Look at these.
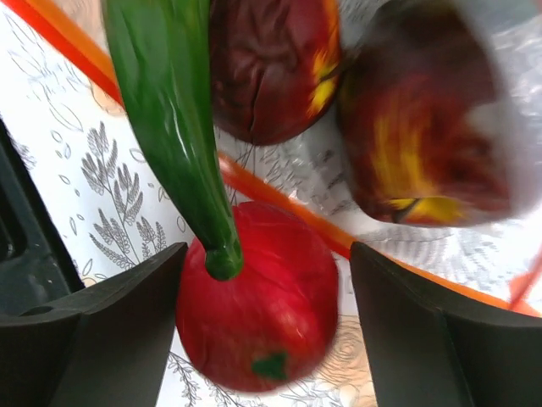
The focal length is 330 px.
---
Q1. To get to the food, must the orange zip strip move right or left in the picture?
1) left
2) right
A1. 2

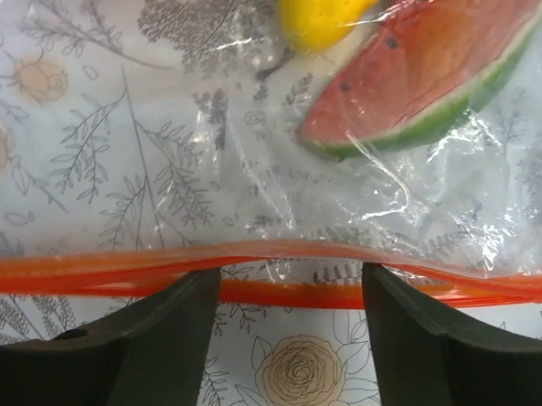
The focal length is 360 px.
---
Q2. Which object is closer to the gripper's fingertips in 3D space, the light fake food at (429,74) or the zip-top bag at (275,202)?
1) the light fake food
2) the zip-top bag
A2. 2

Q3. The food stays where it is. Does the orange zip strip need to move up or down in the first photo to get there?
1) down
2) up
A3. 1

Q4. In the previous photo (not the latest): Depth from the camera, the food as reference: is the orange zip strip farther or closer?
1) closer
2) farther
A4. 2

